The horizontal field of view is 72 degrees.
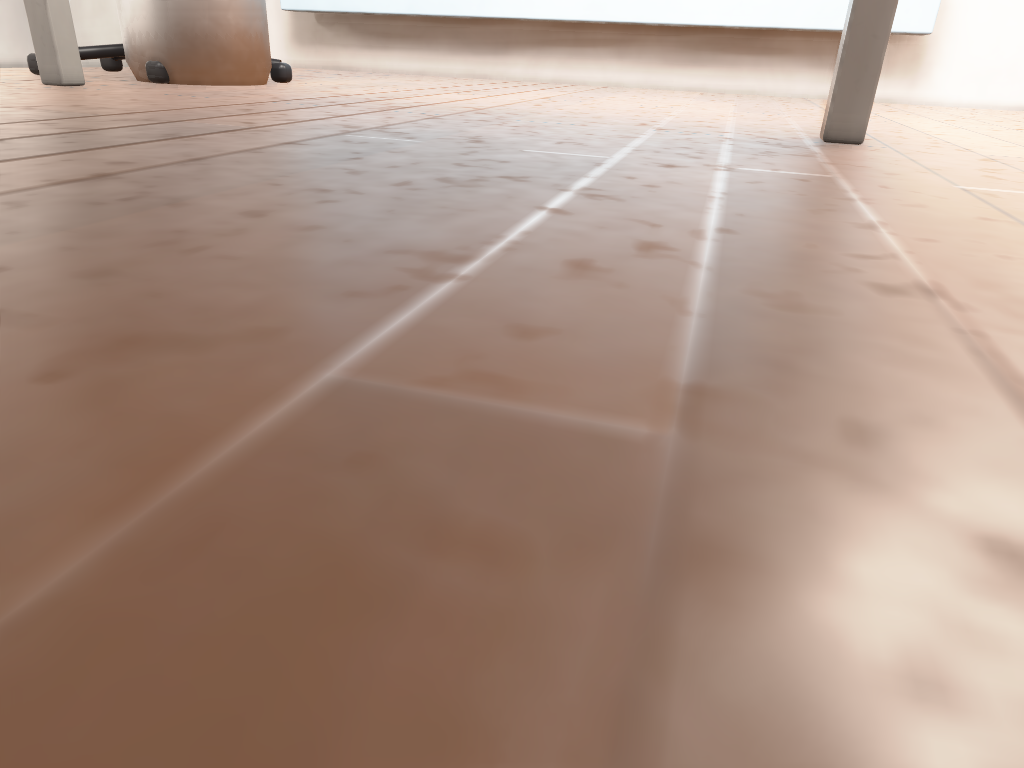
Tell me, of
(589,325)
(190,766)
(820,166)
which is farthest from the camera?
(820,166)

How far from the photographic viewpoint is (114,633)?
0.159 meters

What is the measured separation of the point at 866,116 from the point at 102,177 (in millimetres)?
1192

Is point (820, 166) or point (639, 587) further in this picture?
point (820, 166)

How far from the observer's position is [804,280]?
1.465 feet

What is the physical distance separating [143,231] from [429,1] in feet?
9.840

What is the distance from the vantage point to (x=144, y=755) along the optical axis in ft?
0.435

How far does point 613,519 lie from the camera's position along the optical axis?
207 millimetres

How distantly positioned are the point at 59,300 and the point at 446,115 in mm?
1193

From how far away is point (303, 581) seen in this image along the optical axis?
6.98 inches

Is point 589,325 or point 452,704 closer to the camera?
point 452,704

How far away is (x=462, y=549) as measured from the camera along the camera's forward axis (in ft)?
0.628

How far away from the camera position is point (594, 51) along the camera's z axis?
10.287 ft

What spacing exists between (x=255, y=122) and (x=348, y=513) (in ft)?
3.666

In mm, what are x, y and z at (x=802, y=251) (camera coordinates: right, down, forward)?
(214, -98, 516)

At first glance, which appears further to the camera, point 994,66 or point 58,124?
point 994,66

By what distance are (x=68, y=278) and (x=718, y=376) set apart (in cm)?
34.8

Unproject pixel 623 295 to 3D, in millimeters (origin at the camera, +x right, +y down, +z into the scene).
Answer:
(64, -51, 402)

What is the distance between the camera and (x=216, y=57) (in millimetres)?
1928

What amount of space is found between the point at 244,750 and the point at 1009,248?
0.639 m

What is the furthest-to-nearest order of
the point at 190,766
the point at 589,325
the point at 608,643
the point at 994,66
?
the point at 994,66 > the point at 589,325 > the point at 608,643 > the point at 190,766

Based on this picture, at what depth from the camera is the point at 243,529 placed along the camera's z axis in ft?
0.640

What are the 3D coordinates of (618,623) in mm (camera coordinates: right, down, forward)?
(26, 58, 169)
